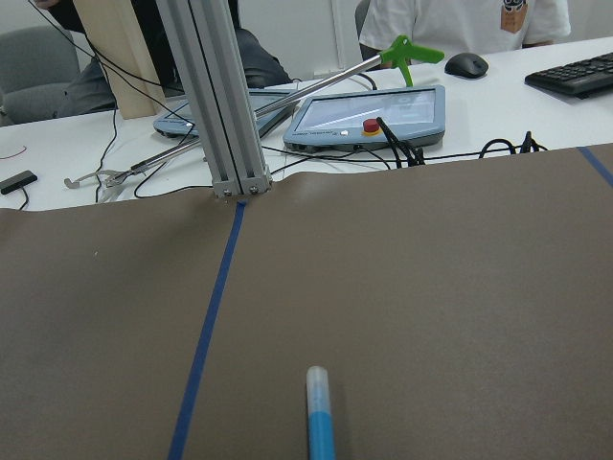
Would you say the surface at x=141, y=273 lies more than 20 cm from where the camera is? (Y/N) Y
Would you say the surface at x=466, y=400 lies more than 39 cm from where the camera is? (Y/N) N
Would you say the surface at x=205, y=205 lies more than 130 cm from where the camera is? (Y/N) N
Would you say the surface at x=475, y=38 lies more than 50 cm from where the camera is? (Y/N) Y
Would you say the surface at x=81, y=222 lies more than 110 cm from where the camera is? (Y/N) N
Would you say the surface at x=511, y=162 lies more than 80 cm from where the camera is? (Y/N) N
What's the distance from my viewpoint to the surface at x=572, y=272? Roughly 37.0 cm
How far are the surface at x=475, y=38 and the surface at x=572, y=272 from each other? Roughly 106.0 cm
